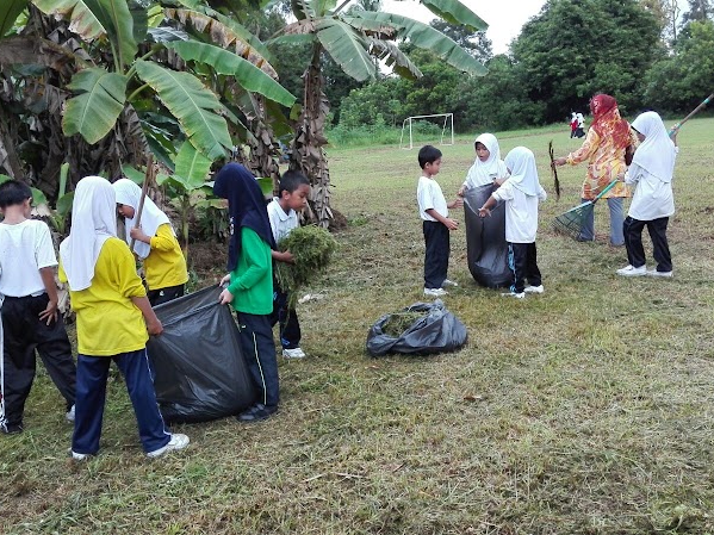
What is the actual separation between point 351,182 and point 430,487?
1489 cm

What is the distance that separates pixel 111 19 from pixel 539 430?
527cm

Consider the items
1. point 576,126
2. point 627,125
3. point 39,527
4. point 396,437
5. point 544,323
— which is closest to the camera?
point 39,527

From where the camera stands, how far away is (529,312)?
628 cm

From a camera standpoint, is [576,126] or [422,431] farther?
[576,126]

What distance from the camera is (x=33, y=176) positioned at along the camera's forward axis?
7660mm

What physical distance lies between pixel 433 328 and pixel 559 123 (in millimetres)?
36639

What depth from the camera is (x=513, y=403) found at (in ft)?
14.3

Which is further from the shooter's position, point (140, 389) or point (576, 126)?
point (576, 126)

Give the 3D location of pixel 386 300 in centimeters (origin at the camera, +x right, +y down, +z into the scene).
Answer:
(30, 34, 705)

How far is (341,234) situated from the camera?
10.9m

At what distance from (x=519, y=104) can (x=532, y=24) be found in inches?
220

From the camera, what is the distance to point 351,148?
33.9 metres

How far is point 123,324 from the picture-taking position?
3655 mm

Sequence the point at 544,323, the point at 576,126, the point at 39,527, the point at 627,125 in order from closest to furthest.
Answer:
the point at 39,527 → the point at 544,323 → the point at 627,125 → the point at 576,126

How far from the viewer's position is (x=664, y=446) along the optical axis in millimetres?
3687

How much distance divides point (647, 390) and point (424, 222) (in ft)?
9.77

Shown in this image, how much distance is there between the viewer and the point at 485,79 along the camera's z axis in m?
40.1

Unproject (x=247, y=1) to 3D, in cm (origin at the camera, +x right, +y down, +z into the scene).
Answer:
(-139, -337, 882)

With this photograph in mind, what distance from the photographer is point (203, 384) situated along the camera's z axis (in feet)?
13.7

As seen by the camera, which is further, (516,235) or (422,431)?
(516,235)

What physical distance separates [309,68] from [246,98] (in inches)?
86.8

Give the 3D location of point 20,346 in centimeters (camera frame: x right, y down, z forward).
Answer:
(-208, 49, 425)
